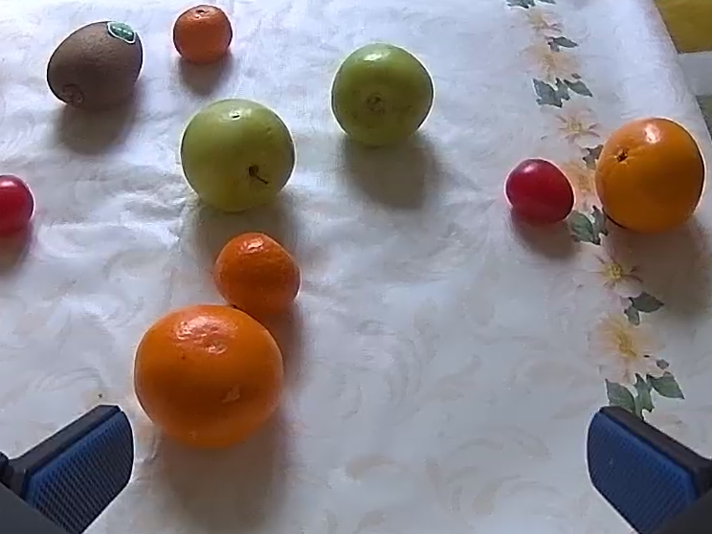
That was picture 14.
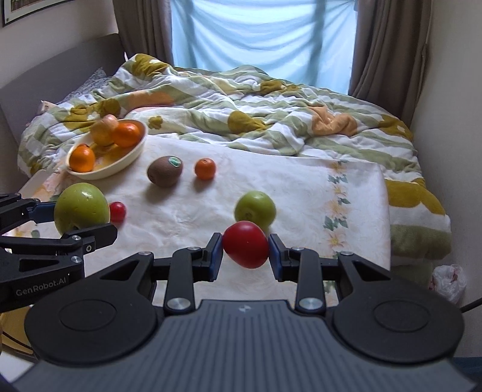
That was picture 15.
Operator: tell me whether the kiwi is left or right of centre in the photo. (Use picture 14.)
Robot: left
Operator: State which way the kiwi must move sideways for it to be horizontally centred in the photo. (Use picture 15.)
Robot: right
